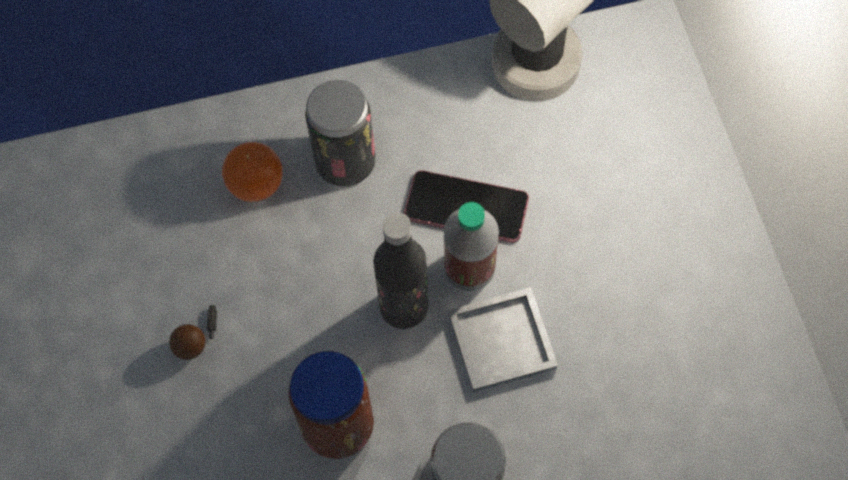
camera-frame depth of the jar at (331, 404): 1.33 metres
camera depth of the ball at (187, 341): 1.48 metres
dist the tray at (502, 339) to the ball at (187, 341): 0.37 metres
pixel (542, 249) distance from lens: 1.56 metres
